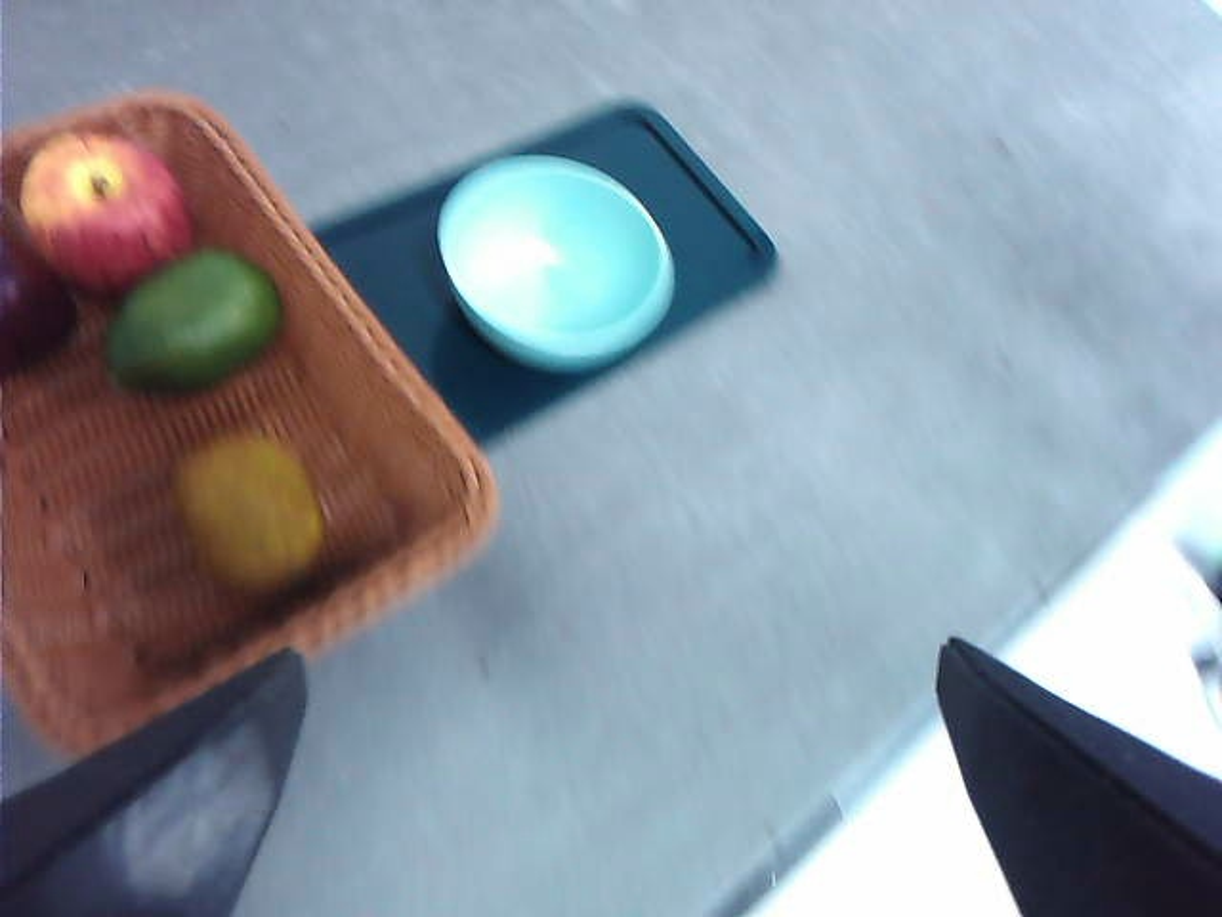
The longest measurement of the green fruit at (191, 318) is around 8.2cm.
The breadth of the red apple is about 6.7cm.
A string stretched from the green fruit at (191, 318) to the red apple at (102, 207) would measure 6.0cm.
